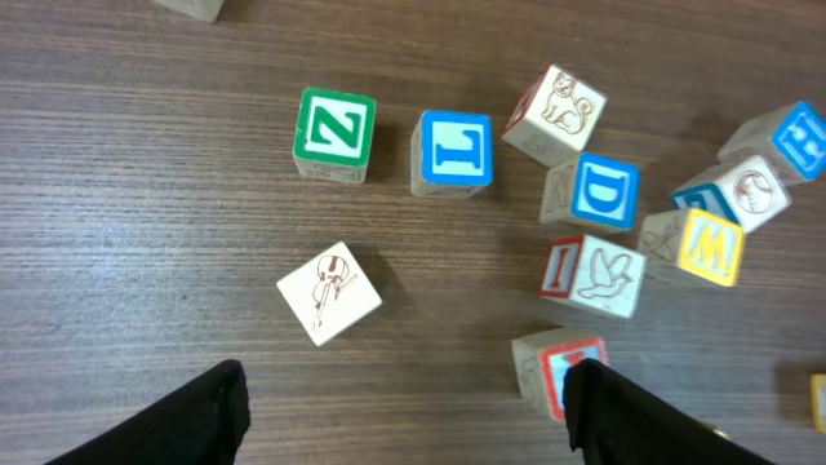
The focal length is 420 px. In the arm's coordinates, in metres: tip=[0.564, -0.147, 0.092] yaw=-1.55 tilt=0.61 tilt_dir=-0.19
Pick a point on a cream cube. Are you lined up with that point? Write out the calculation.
Cream cube: at (328, 291)
Spot straight below the gripper: (380, 336)
Gap right in the image ≈ -0.023 m
Gap up in the image ≈ 0.019 m
Image right, in the arm's axes = (cos(yaw), sin(yaw)) = (cos(-1.55), sin(-1.55)) = (0.021, -1.000)
Image up, in the arm's axes = (-sin(yaw), cos(yaw)) = (1.000, 0.021)
Move = gap right · image right + gap up · image up = -0.023 · (0.021, -1.000) + 0.019 · (1.000, 0.021) = (0.019, 0.023) m
New position = tip + move = (0.564, -0.147) + (0.019, 0.023) = (0.583, -0.124) m
Distance to move = √(0.019² + 0.023²) = 0.030 m
Lined up (within 0.02 m)? 0.030 ≥ 0.02, so no
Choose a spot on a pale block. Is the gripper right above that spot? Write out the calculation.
Pale block: at (549, 350)
Spot straight below the gripper: (380, 336)
Gap right in the image ≈ 0.068 m
Gap up in the image ≈ -0.003 m
Image right, in the arm's axes = (cos(yaw), sin(yaw)) = (cos(-1.55), sin(-1.55)) = (0.021, -1.000)
Image up, in the arm's axes = (-sin(yaw), cos(yaw)) = (1.000, 0.021)
Move = gap right · image right + gap up · image up = 0.068 · (0.021, -1.000) + (-0.003) · (1.000, 0.021) = (-0.002, -0.068) m
New position = tip + move = (0.564, -0.147) + (-0.002, -0.068) = (0.562, -0.215) m
Distance to move = √((-0.002)² + (-0.068)²) = 0.068 m
Lined up (within 0.02 m)? 0.068 ≥ 0.02, so no
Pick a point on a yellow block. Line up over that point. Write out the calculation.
Yellow block: at (713, 234)
Spot straight below the gripper: (380, 336)
Gap right in the image ≈ 0.147 m
Gap up in the image ≈ 0.048 m
Image right, in the arm's axes = (cos(yaw), sin(yaw)) = (cos(-1.55), sin(-1.55)) = (0.021, -1.000)
Image up, in the arm's axes = (-sin(yaw), cos(yaw)) = (1.000, 0.021)
Move = gap right · image right + gap up · image up = 0.147 · (0.021, -1.000) + 0.048 · (1.000, 0.021) = (0.051, -0.146) m
New position = tip + move = (0.564, -0.147) + (0.051, -0.146) = (0.615, -0.293) m
Distance to move = √(0.051² + (-0.146)²) = 0.155 m
Lined up to begin with (within 0.02 m)? 0.155 ≥ 0.02, so no
